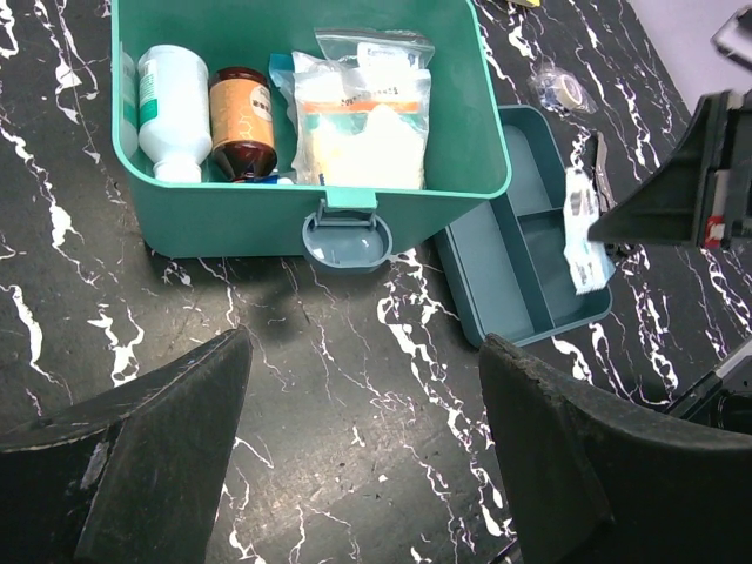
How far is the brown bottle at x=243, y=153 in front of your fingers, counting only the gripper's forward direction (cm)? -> 18.3cm
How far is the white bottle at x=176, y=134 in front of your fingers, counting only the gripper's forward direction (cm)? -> 17.8cm
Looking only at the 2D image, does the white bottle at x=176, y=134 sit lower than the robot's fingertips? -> no
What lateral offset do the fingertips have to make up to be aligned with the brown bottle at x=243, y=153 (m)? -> left by 0.082m
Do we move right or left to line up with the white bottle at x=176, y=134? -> left
